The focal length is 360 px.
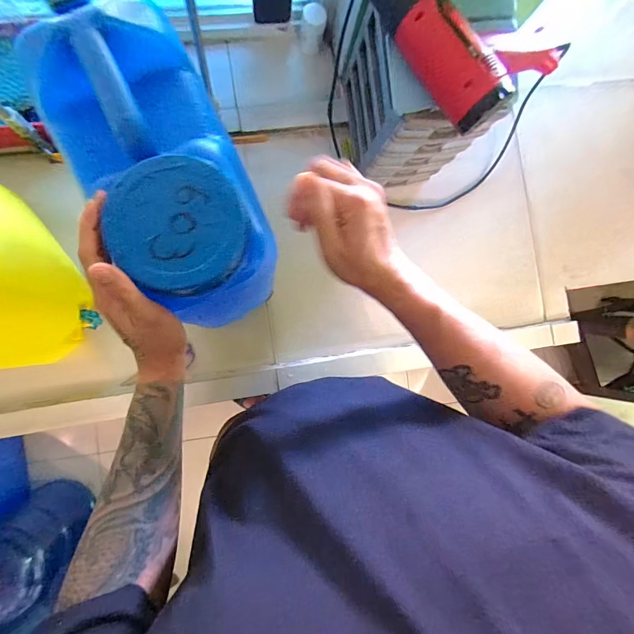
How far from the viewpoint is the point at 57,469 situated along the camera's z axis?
1.275 m

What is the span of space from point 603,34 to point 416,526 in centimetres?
127.5

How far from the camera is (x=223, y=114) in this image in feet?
2.365

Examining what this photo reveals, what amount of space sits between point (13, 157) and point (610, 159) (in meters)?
1.305

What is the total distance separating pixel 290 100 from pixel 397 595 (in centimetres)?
83.4

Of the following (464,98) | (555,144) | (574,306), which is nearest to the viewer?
(464,98)

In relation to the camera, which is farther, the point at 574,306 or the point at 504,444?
the point at 574,306

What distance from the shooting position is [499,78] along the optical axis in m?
0.435

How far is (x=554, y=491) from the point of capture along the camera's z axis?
0.217 metres

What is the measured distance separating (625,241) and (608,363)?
0.841 meters

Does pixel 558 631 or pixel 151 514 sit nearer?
pixel 558 631

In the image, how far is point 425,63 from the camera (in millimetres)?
455

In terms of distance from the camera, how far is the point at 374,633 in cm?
16.3

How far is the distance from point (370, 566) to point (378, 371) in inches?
21.18

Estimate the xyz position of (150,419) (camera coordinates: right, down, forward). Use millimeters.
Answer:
(-158, 98, 333)

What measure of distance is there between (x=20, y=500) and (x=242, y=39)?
1493mm

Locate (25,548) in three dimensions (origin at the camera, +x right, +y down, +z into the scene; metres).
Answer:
(-0.771, 0.615, 0.907)

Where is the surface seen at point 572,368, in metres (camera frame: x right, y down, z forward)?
(0.983, 0.201, 1.428)

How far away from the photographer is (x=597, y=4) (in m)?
0.915

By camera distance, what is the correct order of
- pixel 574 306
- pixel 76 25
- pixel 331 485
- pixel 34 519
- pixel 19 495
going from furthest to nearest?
pixel 574 306 > pixel 19 495 > pixel 34 519 > pixel 76 25 > pixel 331 485

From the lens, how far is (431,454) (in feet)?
0.917

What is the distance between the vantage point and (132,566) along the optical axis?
0.296 metres

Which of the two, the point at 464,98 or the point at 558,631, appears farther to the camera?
the point at 464,98
